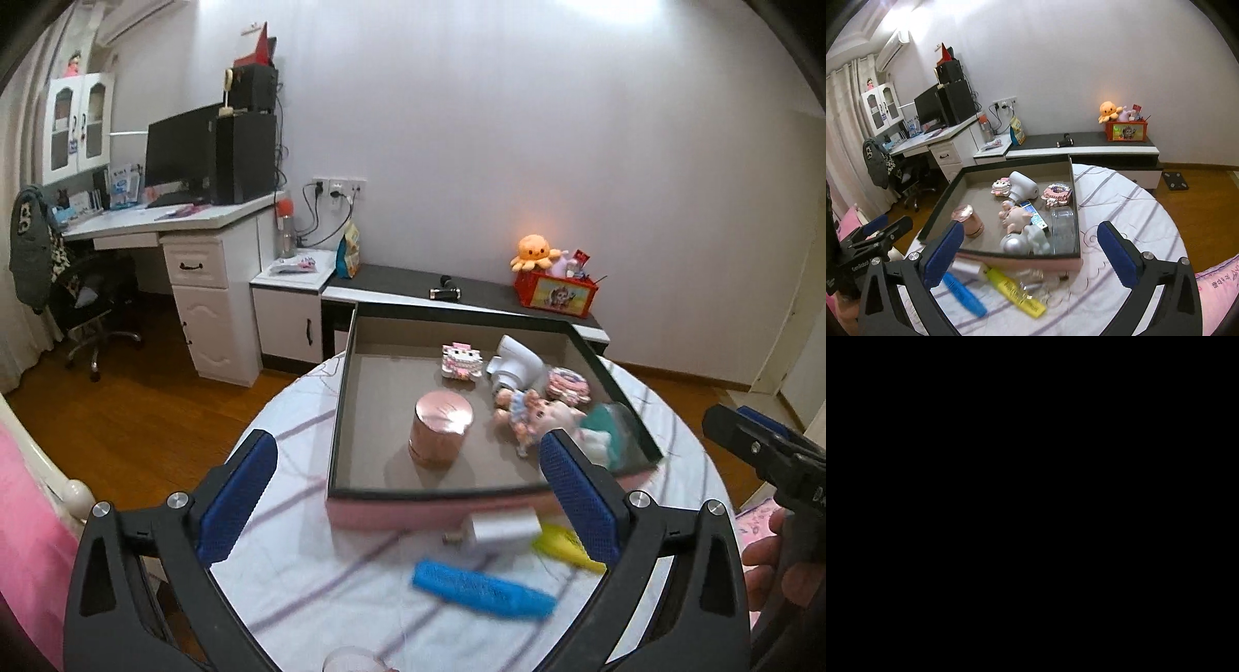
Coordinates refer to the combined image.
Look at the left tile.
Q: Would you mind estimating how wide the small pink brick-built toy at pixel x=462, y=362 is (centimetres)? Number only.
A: 5
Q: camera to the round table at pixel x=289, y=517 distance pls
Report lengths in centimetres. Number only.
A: 19
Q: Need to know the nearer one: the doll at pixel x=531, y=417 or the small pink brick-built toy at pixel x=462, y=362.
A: doll
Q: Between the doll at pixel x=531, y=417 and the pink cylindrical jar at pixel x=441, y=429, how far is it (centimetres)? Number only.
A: 9
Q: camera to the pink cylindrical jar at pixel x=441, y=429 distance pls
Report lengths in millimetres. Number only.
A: 221
